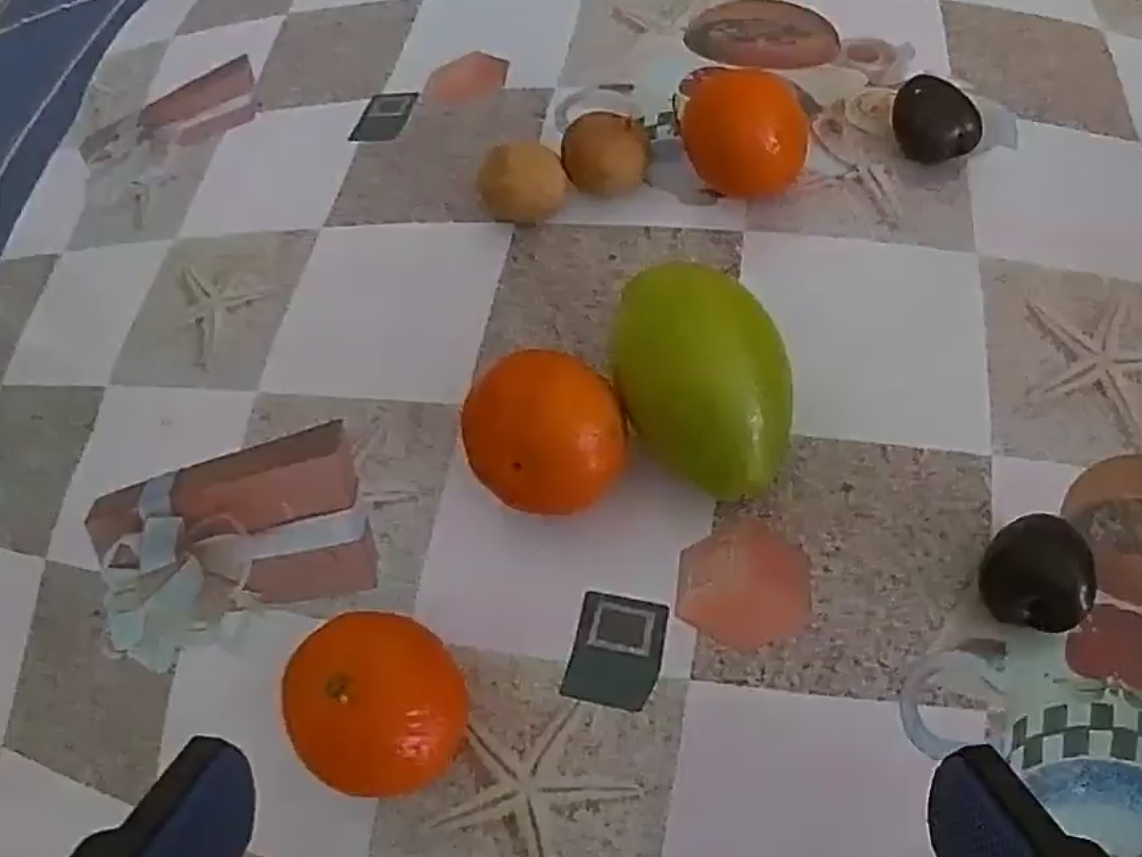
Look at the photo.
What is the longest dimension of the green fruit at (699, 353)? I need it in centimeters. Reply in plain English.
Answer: The estimated length of the green fruit at (699, 353) is 5 centimeters.
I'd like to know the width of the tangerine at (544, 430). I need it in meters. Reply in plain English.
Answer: Side to side, the width of the tangerine at (544, 430) is about 0.04 meters.
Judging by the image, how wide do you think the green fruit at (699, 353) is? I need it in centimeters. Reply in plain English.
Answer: The width of the green fruit at (699, 353) is 4 centimeters.
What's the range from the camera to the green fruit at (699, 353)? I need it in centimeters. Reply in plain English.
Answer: The green fruit at (699, 353) has a depth from the camera of 17 centimeters.
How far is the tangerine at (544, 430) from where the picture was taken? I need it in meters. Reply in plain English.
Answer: The tangerine at (544, 430) has a depth from the camera of 0.17 meters.
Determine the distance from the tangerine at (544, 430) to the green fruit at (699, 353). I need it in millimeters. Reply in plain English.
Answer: The vector from the tangerine at (544, 430) to the green fruit at (699, 353) has a length of 36 millimeters.
